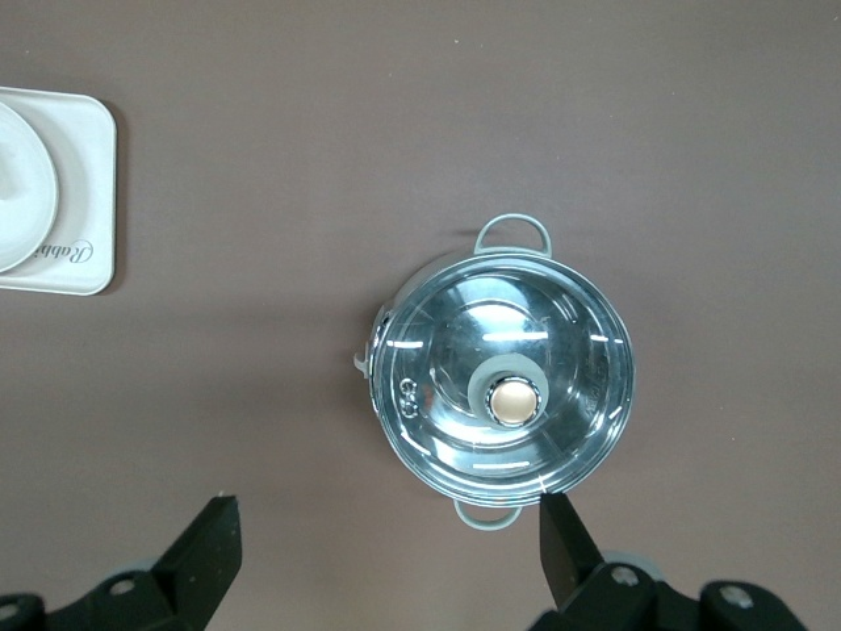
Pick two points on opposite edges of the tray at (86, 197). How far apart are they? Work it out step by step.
Real span ~ 21.9 cm
Edges: (58, 93), (58, 292)
Apparent span = 292 - 93 = 199 px
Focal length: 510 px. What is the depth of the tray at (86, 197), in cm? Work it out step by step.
Depth = focal length * real span / apparent span = 510 * 21.9 / 199 = 56.1 cm
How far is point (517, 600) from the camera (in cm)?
64.5
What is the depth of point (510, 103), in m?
0.561
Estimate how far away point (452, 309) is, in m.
0.567
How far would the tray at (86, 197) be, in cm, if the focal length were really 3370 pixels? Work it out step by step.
Depth = focal length * real span / apparent span = 3370 * 21.9 / 199 = 370.9 cm
